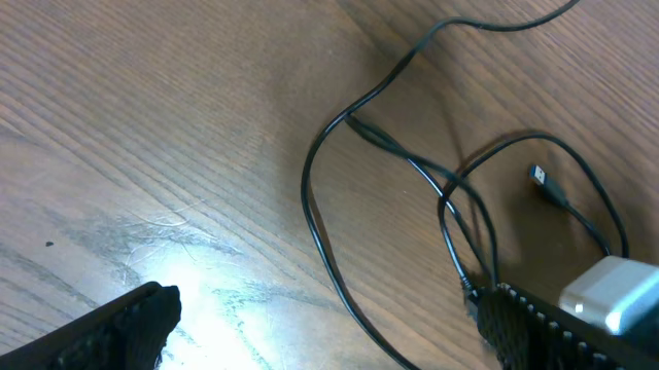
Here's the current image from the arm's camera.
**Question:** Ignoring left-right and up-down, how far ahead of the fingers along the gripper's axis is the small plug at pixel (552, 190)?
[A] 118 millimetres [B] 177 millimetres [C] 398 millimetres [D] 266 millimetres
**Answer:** [B] 177 millimetres

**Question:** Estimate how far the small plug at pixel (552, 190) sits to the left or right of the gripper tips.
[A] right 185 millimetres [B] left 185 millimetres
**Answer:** [A] right 185 millimetres

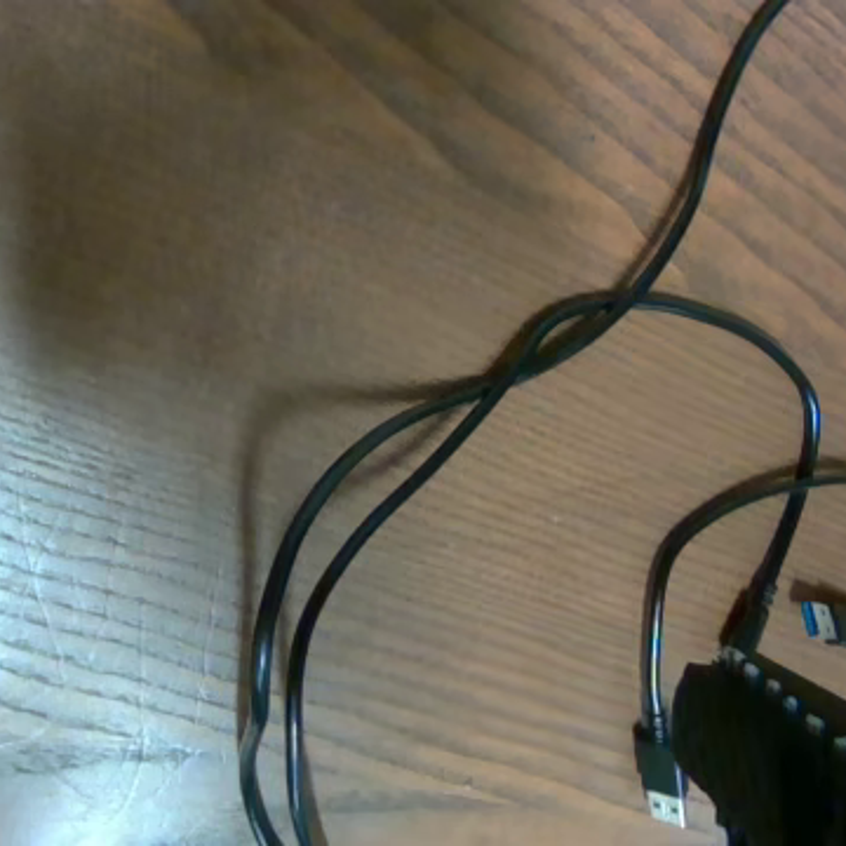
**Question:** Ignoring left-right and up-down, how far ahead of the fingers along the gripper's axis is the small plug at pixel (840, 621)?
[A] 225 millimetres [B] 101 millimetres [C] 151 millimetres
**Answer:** [C] 151 millimetres

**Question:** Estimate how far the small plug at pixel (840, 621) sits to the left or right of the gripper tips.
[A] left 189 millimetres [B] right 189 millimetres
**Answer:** [B] right 189 millimetres

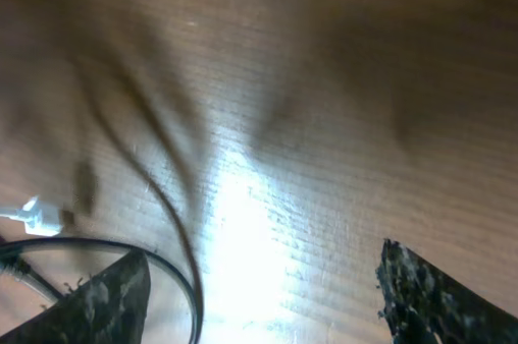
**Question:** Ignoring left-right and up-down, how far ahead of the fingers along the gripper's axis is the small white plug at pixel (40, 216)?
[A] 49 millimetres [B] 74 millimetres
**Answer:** [B] 74 millimetres

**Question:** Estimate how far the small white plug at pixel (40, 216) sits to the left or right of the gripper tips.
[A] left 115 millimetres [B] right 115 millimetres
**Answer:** [A] left 115 millimetres

